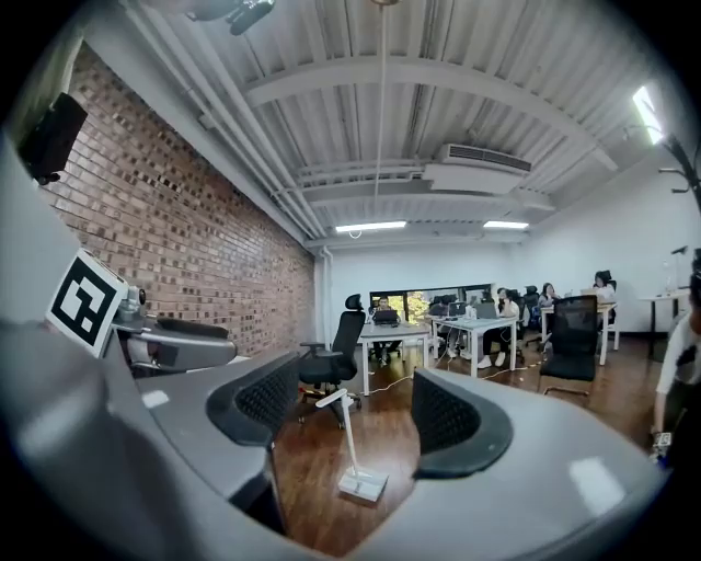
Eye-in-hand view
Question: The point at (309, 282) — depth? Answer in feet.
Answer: I'd estimate 12.3 ft.

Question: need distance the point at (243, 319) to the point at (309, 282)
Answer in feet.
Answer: It's about 7.3 ft.

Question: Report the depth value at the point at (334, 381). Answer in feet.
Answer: 4.2 ft, roughly.

